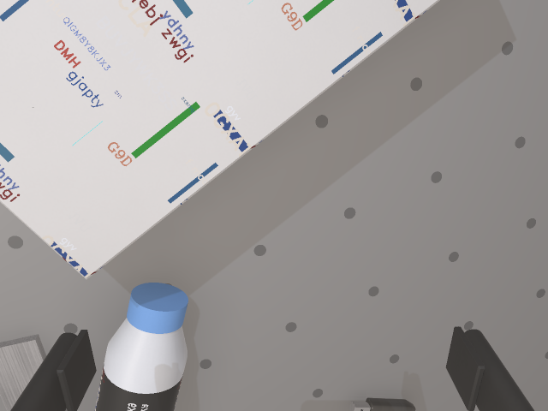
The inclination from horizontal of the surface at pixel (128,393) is 18°.
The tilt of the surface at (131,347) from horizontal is 39°.
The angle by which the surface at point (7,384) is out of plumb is 90°.
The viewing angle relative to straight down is 21°.
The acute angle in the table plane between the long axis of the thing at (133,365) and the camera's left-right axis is 75°.
